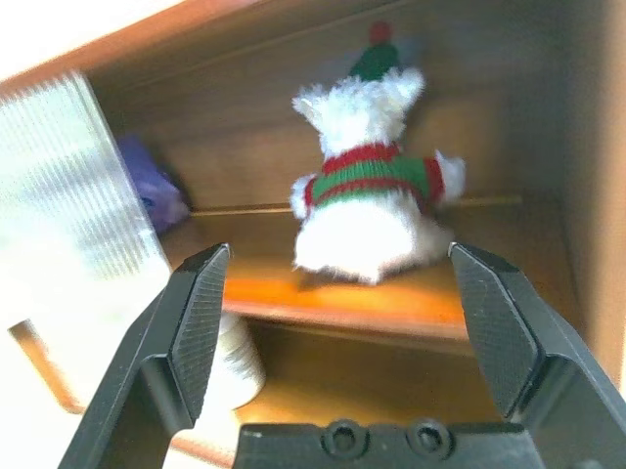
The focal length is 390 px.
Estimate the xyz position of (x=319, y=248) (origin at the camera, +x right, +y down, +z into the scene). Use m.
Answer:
(0.008, 0.010, 0.256)

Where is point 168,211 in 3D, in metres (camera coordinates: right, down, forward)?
(-0.187, -0.029, 0.518)

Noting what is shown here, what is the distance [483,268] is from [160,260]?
22.2cm

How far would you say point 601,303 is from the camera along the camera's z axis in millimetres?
143

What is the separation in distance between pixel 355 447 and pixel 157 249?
0.228m

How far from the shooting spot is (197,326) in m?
0.084

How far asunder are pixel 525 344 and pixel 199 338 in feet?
0.219

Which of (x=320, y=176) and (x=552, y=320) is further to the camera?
(x=320, y=176)

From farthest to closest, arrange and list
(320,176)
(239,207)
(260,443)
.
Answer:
1. (239,207)
2. (320,176)
3. (260,443)

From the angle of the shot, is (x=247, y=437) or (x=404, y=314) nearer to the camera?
(x=247, y=437)

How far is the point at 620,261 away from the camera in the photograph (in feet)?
0.428

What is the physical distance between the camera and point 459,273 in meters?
0.110

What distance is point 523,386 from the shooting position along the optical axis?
2.95 inches

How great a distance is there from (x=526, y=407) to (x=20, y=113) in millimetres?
304

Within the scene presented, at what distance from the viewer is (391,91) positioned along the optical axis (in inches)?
10.25

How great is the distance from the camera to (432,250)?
0.831 ft

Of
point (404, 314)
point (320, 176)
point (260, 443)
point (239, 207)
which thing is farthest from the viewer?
point (239, 207)

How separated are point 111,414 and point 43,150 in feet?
0.825

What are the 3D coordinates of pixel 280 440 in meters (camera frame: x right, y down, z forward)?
(-0.005, 0.034, 0.063)

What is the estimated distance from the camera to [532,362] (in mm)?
72

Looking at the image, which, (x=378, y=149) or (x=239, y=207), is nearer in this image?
(x=378, y=149)

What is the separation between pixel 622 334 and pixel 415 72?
207 mm

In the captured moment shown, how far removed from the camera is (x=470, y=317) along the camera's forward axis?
102 mm
